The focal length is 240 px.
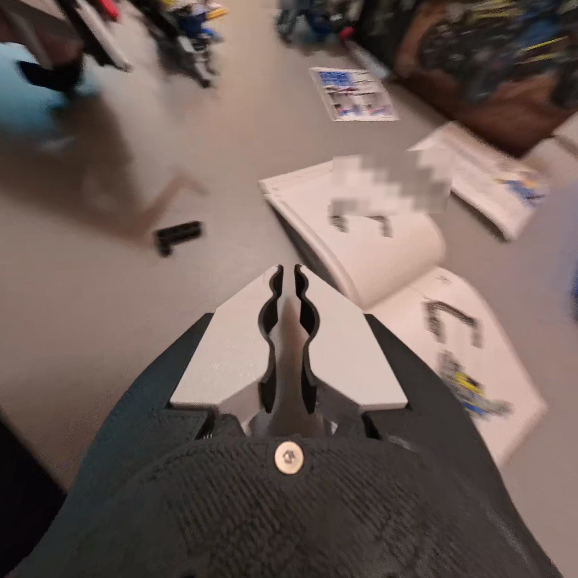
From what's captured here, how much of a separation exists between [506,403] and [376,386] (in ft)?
0.60

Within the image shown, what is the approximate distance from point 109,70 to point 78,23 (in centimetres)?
17.1

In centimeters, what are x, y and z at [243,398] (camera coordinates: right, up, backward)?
(-1.3, -3.0, -6.7)

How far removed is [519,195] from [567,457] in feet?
0.77

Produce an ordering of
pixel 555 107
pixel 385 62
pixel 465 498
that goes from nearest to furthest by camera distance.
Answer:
pixel 465 498 → pixel 555 107 → pixel 385 62

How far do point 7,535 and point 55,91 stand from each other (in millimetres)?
290

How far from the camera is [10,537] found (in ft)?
0.35

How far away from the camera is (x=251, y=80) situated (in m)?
0.25

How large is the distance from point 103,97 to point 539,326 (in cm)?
42.1

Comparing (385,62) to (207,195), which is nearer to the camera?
(207,195)

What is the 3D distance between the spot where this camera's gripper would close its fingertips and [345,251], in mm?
47

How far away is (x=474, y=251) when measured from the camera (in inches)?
8.94

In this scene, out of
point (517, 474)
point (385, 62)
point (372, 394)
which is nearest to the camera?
point (372, 394)

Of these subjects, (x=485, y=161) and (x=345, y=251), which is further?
(x=485, y=161)

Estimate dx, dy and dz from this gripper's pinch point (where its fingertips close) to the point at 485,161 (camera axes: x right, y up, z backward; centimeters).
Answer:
(21.8, 12.7, -11.6)

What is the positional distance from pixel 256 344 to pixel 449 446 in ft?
0.19

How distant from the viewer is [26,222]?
156 millimetres

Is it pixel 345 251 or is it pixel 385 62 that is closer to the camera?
pixel 345 251

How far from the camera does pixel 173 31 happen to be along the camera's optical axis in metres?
0.12

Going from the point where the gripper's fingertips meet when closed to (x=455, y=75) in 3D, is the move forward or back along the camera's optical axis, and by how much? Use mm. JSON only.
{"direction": "forward", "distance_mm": 111}

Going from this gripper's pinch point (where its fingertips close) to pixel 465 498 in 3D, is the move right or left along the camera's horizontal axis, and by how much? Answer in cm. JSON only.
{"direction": "right", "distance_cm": 3.2}

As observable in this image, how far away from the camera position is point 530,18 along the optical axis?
21.2cm

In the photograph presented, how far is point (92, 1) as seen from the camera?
9.6 cm

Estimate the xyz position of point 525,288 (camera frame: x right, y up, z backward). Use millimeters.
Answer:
(217, 0, -223)

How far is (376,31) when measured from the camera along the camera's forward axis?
0.926 ft

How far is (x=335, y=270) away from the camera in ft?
0.55

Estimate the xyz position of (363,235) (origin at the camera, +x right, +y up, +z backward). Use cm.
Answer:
(5.6, 4.0, -18.1)
